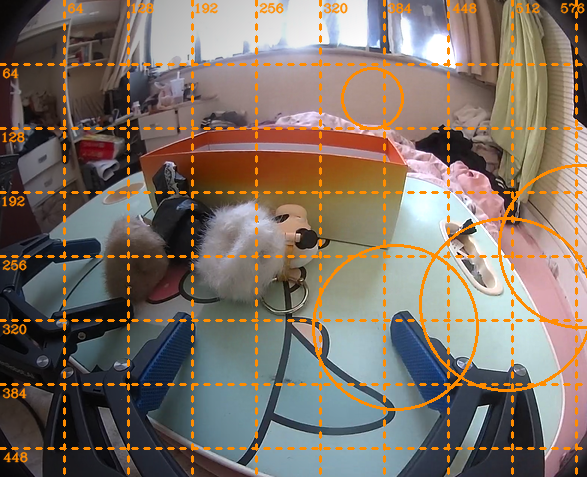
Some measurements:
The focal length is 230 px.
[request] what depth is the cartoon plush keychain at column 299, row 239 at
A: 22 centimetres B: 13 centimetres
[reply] B
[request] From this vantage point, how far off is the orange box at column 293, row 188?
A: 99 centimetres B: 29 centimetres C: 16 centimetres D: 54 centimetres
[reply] C
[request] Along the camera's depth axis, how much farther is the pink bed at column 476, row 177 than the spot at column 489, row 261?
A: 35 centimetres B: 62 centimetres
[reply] A
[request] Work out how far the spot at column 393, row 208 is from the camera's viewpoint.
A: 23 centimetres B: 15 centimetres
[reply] B
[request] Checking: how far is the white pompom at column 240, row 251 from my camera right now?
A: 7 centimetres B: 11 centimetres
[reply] B
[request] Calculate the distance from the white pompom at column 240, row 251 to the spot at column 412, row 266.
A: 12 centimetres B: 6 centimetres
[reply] A
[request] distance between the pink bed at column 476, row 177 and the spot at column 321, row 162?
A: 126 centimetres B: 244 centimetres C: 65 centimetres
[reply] C
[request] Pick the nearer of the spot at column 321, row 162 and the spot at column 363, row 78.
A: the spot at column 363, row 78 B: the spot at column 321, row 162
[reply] B
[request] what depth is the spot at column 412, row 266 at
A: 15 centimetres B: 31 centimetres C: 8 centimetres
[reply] A
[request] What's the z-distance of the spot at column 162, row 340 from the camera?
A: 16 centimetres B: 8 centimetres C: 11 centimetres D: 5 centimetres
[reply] B
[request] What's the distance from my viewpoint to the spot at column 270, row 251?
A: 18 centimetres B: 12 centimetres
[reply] B
